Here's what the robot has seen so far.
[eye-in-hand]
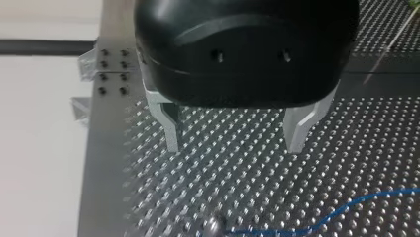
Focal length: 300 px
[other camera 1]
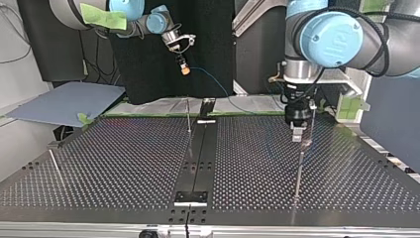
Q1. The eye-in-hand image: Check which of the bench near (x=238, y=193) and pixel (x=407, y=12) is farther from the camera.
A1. The farther one is pixel (x=407, y=12).

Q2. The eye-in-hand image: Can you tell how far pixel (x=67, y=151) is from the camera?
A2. I'd say 39.9 centimeters.

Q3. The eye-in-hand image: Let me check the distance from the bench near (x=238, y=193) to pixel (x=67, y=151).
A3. Somewhere around 23.1 centimeters.

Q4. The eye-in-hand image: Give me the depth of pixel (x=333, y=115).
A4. I'd estimate 48.7 centimeters.

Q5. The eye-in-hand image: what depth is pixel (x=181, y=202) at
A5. Somewhere near 34.9 centimeters.

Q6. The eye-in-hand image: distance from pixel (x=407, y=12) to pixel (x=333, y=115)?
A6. 51.7 centimeters

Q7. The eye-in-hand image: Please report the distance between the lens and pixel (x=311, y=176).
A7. Roughly 40.3 centimeters from the viewpoint.

